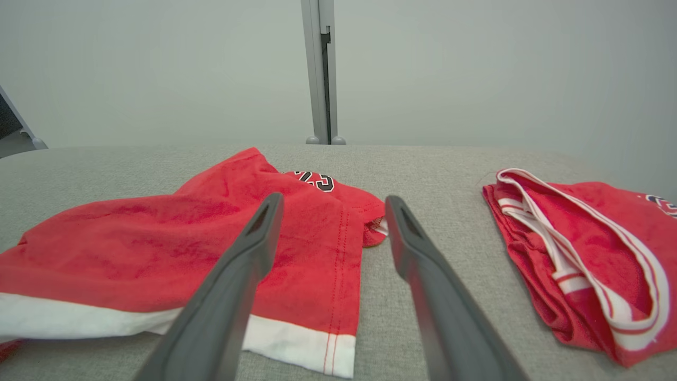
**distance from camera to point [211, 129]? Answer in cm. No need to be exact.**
73 cm

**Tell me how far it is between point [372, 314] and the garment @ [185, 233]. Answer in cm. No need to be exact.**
14 cm

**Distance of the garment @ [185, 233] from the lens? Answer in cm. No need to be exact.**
17 cm

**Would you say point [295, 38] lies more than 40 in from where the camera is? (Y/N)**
N

